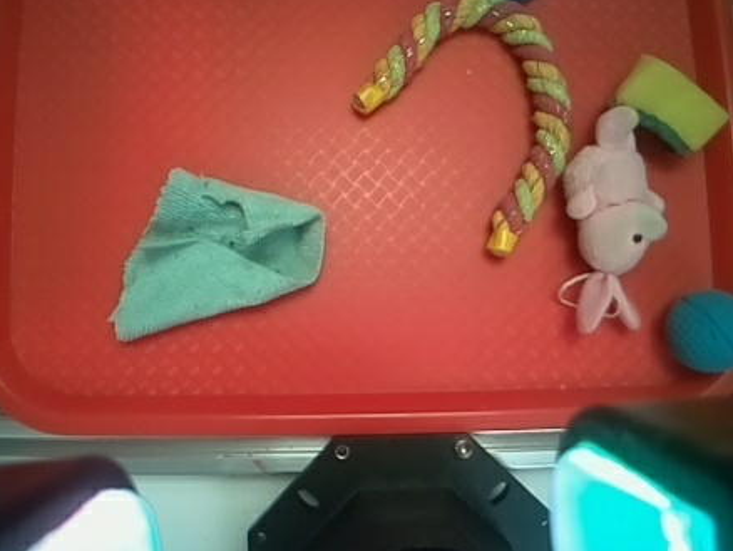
depth reading for the blue crocheted ball @ (708,329)	27.5 centimeters
depth reading for the yellow-and-green sponge @ (670,104)	28.0 centimeters
depth reading for the pink plush toy @ (611,211)	27.4 centimeters
depth reading for the red tray @ (355,389)	28.9 centimeters
